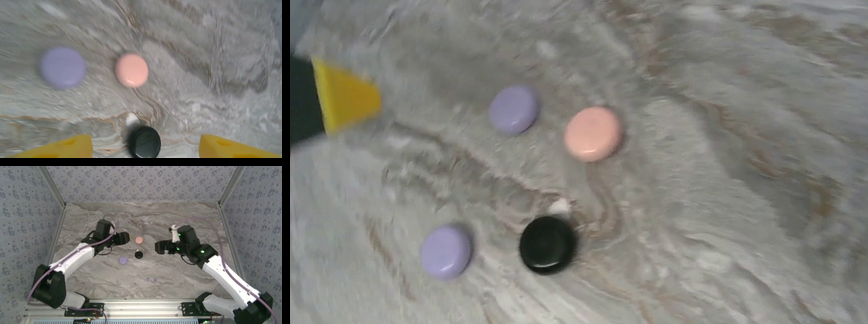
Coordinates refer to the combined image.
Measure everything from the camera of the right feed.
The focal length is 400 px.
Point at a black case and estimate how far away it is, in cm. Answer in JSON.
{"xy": [548, 245], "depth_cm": 32.1}
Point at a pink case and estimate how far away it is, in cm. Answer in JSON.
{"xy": [594, 133], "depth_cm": 33.7}
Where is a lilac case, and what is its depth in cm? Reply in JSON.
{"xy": [446, 251], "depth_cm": 35.3}
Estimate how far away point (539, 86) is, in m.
0.40
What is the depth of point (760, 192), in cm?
29.3
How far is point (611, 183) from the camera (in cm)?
33.8
